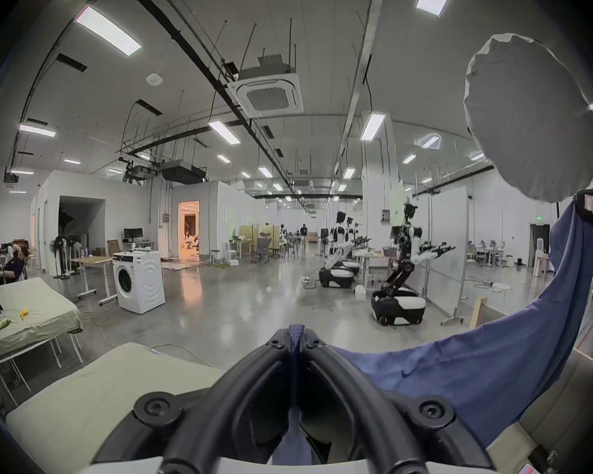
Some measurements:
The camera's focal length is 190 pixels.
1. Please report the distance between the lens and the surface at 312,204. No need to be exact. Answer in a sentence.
The depth of the surface at 312,204 is 292 in.
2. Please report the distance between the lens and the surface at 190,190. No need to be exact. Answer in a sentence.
The depth of the surface at 190,190 is 257 in.
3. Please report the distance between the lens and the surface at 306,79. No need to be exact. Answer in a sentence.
The depth of the surface at 306,79 is 162 in.
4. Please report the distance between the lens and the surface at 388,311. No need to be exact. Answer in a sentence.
The depth of the surface at 388,311 is 81 in.
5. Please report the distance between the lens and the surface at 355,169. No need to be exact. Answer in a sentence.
The depth of the surface at 355,169 is 271 in.
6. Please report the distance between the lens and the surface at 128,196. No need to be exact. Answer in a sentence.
The depth of the surface at 128,196 is 204 in.
